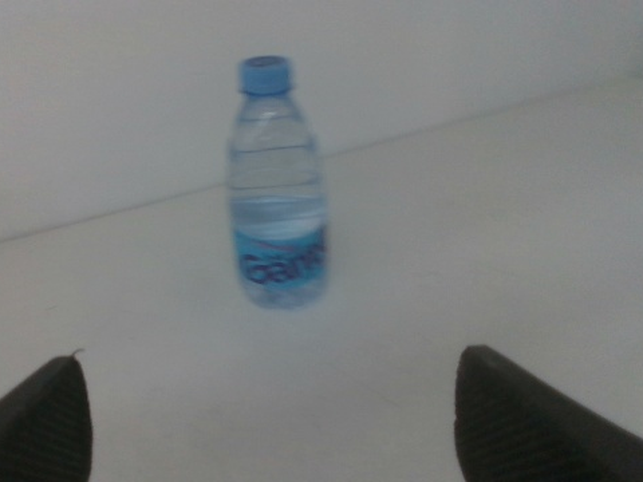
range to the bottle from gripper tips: 259 millimeters
